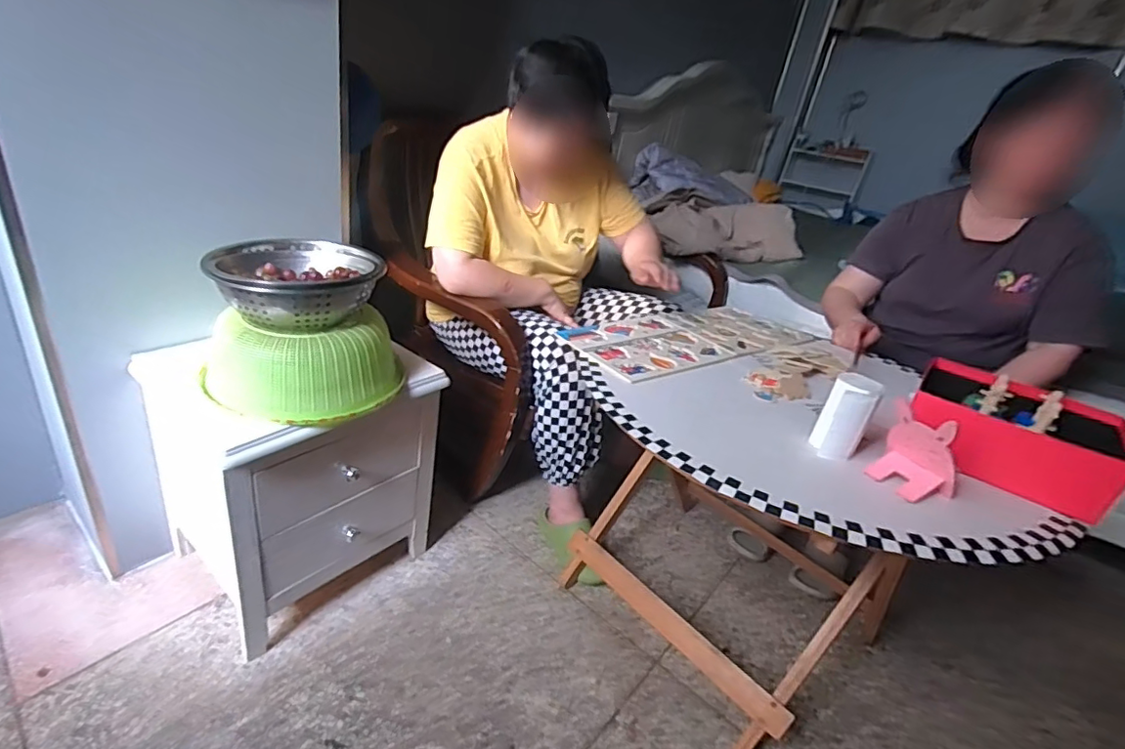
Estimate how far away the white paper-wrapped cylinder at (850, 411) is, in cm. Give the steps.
Opposite edges: (863, 375), (825, 459)
Real size: about 13.6 cm
Size in the image = sqrt((863 - 825)^2 + (459 - 375)^2) = 92 px
Focal length: about 560 px
Depth = focal length * real size / size in the image = 560 * 13.6 / 92 = 82.8 cm
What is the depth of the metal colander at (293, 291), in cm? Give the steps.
Opposite edges: (199, 267), (386, 267)
Real size: about 31.8 cm
Size in the image = 386 - 199 = 187 px
Depth = focal length * real size / size in the image = 560 * 31.8 / 187 = 95.2 cm
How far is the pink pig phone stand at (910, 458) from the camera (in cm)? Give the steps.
Opposite edges: (950, 420), (906, 501)
Real size: about 12.5 cm
Size in the image = sqrt((950 - 906)^2 + (501 - 420)^2) = 92 px
Depth = focal length * real size / size in the image = 560 * 12.5 / 92 = 76.1 cm
